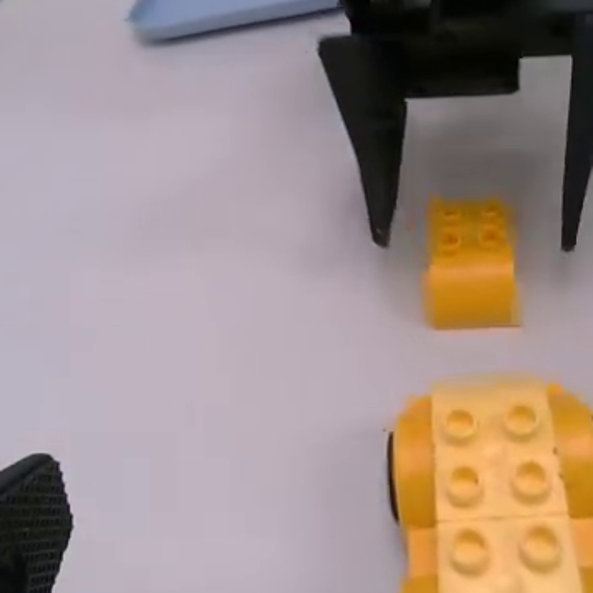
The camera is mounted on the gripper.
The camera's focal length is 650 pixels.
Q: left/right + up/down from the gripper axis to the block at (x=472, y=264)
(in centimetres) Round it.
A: 3 right, then 4 down
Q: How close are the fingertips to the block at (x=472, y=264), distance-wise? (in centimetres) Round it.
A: 15
